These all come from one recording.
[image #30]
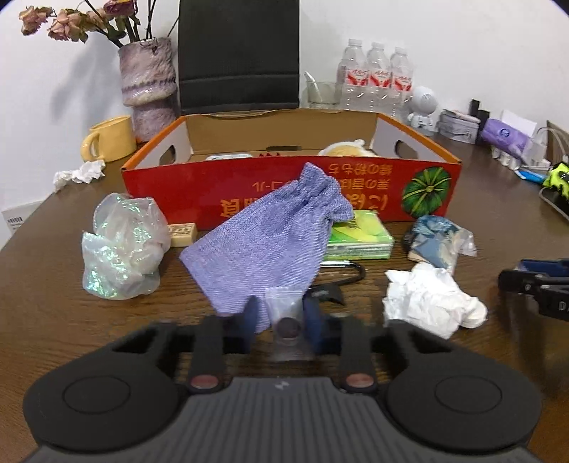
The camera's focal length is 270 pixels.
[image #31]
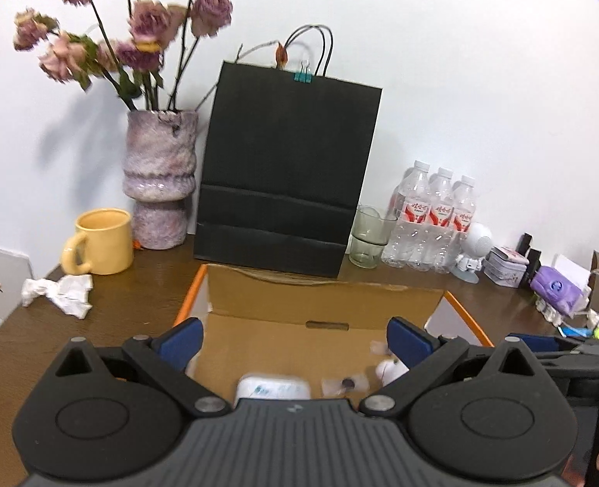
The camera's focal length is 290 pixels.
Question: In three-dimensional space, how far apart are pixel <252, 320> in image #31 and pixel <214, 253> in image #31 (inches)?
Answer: approximately 6.5 in

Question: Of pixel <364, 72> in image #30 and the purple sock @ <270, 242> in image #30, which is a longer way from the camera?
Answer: pixel <364, 72> in image #30

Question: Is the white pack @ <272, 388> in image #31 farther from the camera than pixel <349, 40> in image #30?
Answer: no

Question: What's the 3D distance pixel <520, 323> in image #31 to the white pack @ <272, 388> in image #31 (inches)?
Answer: approximately 21.2 in

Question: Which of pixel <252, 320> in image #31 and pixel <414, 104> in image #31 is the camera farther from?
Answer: pixel <414, 104> in image #31

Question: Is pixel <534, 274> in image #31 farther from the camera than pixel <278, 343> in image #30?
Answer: yes

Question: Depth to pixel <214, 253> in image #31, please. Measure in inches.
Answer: approximately 18.6 in

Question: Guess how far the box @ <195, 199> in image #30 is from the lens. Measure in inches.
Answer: approximately 8.7 in

